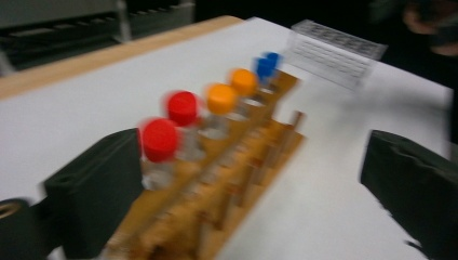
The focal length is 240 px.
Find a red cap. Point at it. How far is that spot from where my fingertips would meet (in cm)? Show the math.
Where the fingertips would meet: at (248, 146), depth ~ 11.4 cm
Red cap: at (159, 134), depth ~ 12.0 cm
Ahead = object depth - fingertip depth = 12.0 - 11.4 = 0.6 cm
Right of the fingertips ~ -4.5 cm
Down from the fingertips ~ -0.5 cm
Distance = sqrt(ahead**2 + right**2 + down**2) = sqrt(0.6**2 + (-4.5)**2 + (-0.5)**2) = 4.6 cm
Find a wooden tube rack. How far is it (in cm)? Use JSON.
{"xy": [182, 220], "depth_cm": 20.2}
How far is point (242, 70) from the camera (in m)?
0.179
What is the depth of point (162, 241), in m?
0.185
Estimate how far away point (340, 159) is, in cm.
30.2
